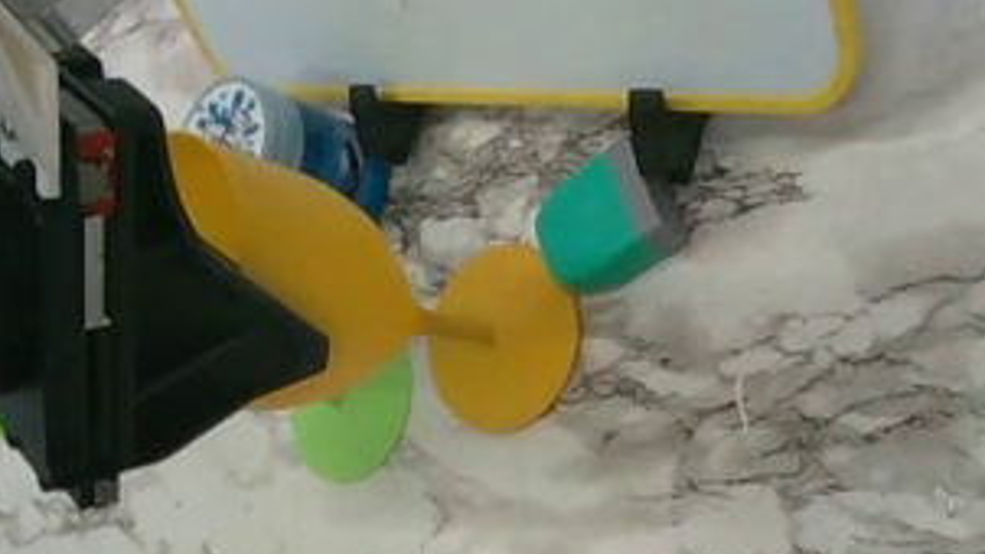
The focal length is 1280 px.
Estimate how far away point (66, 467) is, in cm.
30.5
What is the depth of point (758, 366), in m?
0.445
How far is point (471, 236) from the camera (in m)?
0.540
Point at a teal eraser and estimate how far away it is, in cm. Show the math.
Position in the image: (614, 226)
Edge pixels: (548, 262), (662, 186)
Apparent span = sqrt((662 - 548)^2 + (262 - 186)^2) = 137 px
Real span: about 5.2 cm
Depth = focal length * real span / apparent span = 1280 * 5.2 / 137 = 48.6 cm
